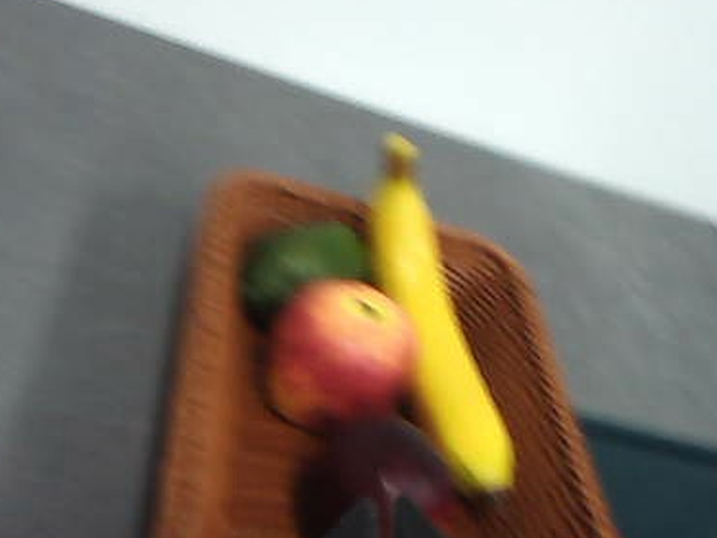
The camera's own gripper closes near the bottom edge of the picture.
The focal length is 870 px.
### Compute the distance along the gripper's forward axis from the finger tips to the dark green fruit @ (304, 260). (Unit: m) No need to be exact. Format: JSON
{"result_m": 0.32}

